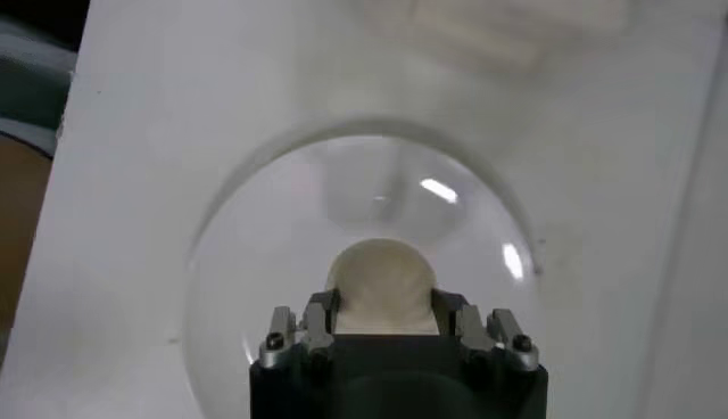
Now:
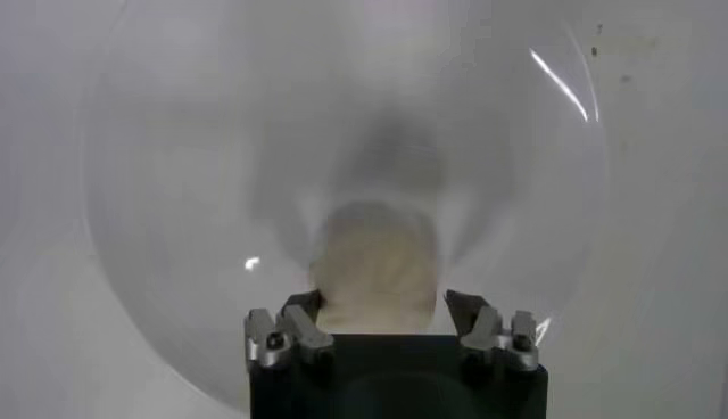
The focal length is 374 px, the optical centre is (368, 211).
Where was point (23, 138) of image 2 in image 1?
[136, 248]
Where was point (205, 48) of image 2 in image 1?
[263, 215]
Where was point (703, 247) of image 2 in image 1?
[569, 393]
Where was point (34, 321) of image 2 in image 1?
[110, 366]
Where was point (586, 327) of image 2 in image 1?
out of view
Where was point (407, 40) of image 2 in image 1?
[391, 229]
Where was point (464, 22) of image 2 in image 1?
[430, 223]
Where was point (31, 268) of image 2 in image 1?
[117, 330]
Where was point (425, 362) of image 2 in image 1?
on the gripper
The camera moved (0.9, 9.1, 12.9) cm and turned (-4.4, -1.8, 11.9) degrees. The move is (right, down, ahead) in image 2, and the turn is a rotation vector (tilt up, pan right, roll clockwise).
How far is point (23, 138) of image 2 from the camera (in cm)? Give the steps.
Match in image 1: (136, 248)
Lens distortion: small
Corrected for the turn = (136, 248) rotated by (4.4, 1.8, -11.9) degrees = (163, 263)
Parallax in x = 163 - 23 = 140 px
Pixels from centre = 163 - 368 = -205 px
Depth = (focal length × move right - pixels from centre × move ahead) / parallax = (374 × 0.9 - (-205) × 12.9) / 140 = (336.6 - (-2644.5)) / 140 = 2981.1 / 140 = 21.3 cm
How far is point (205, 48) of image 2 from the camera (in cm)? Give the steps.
Match in image 1: (263, 215)
Lens distortion: small
Corrected for the turn = (263, 215) rotated by (4.4, 1.8, -11.9) degrees = (276, 207)
Parallax in y = 207 - 48 = 159 px
Pixels from centre = 207 - 211 = -4 px
Depth = (focal length × move down - pixels from centre × move ahead) / parallax = (374 × 9.1 - (-4) × 12.9) / 159 = (3403.4 - (-51.6)) / 159 = 3455 / 159 = 21.7 cm
